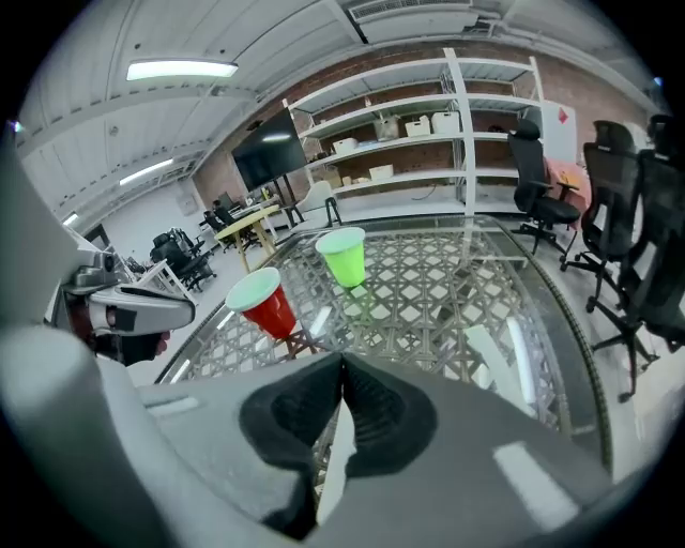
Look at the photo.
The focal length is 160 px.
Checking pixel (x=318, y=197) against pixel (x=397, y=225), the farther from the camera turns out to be pixel (x=318, y=197).
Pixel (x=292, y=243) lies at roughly 0.52 meters from the camera.
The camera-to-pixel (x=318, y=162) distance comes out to 1.84 meters.
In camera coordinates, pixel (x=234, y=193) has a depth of 3.43 meters.
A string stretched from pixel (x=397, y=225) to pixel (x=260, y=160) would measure 2.29 meters.
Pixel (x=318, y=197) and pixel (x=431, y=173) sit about 1.32 meters from each other.
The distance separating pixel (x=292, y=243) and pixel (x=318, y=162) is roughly 1.90 meters.
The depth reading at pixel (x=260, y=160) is 1.74 meters.
